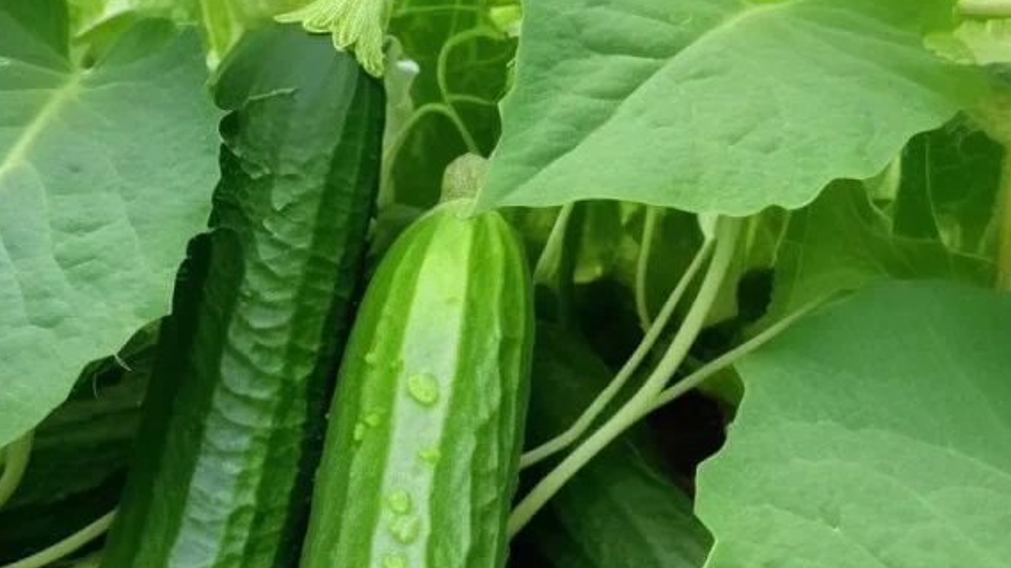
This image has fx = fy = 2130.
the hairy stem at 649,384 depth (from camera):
19.7 in.
